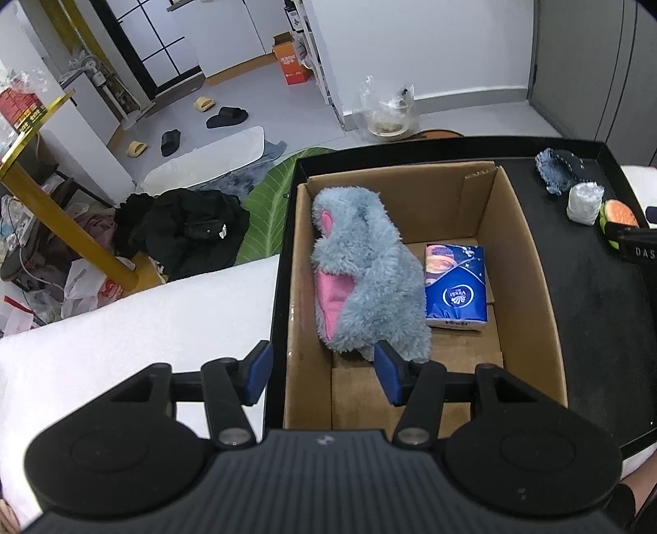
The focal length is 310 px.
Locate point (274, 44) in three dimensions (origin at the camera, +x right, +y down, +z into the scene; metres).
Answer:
(-0.266, -1.259, 1.309)

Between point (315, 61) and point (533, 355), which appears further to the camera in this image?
point (315, 61)

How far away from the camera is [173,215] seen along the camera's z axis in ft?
2.799

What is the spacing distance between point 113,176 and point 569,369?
171.1cm

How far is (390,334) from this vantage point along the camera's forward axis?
0.194 meters

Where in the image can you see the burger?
[618, 217]

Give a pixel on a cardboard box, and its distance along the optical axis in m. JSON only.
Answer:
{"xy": [525, 255], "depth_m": 0.165}

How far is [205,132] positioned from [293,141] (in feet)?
2.068

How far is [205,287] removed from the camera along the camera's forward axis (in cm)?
32.5

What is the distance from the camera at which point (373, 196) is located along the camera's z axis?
189mm

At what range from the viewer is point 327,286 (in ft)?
0.656

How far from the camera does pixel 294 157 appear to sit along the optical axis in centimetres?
113.3

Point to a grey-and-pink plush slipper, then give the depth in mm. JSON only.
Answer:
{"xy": [369, 270], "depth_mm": 181}

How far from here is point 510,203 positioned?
17.9 cm

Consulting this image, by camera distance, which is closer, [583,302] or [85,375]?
[583,302]

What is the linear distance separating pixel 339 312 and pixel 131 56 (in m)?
3.030

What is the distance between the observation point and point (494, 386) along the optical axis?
0.082 meters

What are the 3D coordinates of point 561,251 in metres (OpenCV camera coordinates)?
(0.241, -0.023, 0.239)

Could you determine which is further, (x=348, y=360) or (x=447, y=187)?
(x=348, y=360)

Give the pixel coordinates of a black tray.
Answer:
[595, 328]

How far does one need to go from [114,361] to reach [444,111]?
1371 mm

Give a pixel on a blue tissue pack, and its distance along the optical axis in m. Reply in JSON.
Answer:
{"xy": [456, 287], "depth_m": 0.221}
